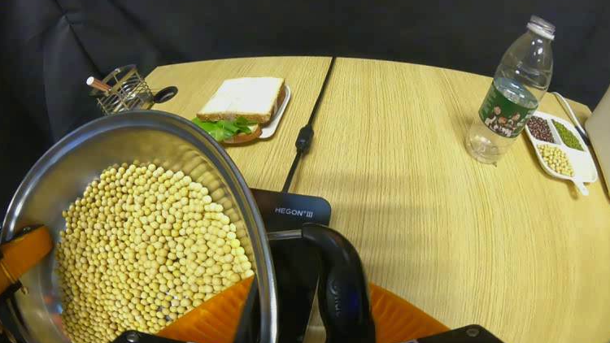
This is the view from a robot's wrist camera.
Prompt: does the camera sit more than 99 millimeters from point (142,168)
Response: yes

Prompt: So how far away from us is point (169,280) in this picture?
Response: Its depth is about 159 millimeters.

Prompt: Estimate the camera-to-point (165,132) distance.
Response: Somewhere near 167 millimeters.

